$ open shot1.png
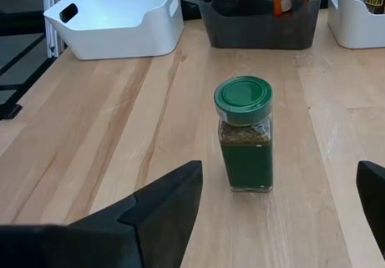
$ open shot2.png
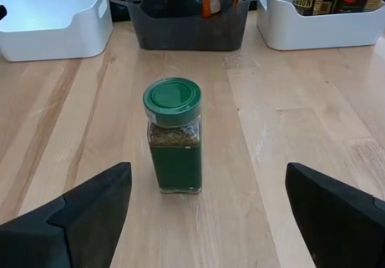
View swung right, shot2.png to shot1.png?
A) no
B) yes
A) no
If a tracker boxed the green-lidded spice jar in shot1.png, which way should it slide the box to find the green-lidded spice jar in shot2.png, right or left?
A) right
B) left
B) left
